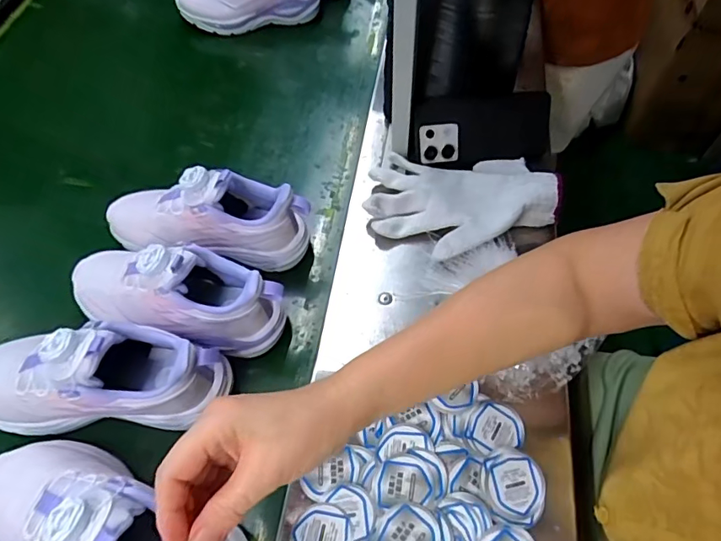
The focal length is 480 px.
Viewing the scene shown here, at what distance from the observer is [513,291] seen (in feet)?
1.11

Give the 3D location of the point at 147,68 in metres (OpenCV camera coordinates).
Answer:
(-0.290, -0.280, 0.709)

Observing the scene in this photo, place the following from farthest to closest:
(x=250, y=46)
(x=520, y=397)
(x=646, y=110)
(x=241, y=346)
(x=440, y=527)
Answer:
(x=646, y=110) > (x=250, y=46) > (x=241, y=346) > (x=520, y=397) > (x=440, y=527)

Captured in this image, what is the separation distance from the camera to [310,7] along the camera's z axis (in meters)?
0.77

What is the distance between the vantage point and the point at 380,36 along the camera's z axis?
0.80 m

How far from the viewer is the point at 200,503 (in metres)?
0.30

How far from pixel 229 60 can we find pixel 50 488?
1.976ft

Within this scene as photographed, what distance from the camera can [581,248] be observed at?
334mm

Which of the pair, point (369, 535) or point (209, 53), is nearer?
point (369, 535)

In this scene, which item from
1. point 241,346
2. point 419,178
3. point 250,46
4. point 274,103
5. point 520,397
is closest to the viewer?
point 520,397

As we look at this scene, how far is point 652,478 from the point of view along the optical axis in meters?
0.30

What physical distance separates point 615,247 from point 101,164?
588 millimetres

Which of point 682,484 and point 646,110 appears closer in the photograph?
point 682,484

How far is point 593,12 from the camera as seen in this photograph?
2.616ft

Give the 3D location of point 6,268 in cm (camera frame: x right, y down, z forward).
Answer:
(-37.2, -0.1, 55.6)

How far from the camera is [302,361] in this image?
489mm

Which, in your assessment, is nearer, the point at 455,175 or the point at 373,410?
the point at 373,410

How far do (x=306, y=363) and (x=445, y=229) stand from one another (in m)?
0.20

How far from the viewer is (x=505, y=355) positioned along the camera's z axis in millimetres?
336

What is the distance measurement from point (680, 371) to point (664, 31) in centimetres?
139.5

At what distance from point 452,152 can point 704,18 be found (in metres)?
1.08

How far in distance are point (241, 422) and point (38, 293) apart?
36.8cm

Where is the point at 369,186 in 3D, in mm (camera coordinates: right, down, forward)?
(14, -99, 574)
